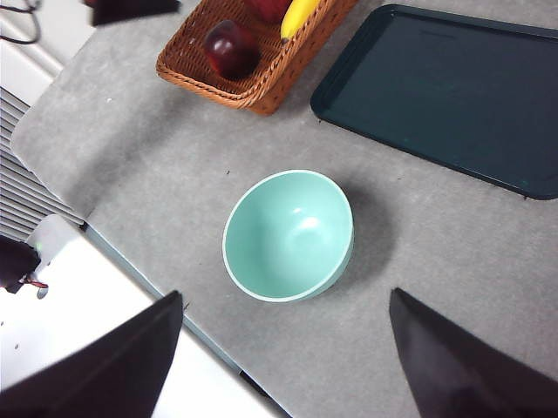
Measured against the claw, the dark tray located at (456,91) lies right.
Measured from the camera, the dark tray located at (456,91) is 38.1 centimeters away.
The forward distance from the fingertips along the gripper's axis to the teal bowl located at (288,237) is 24.1 centimeters.
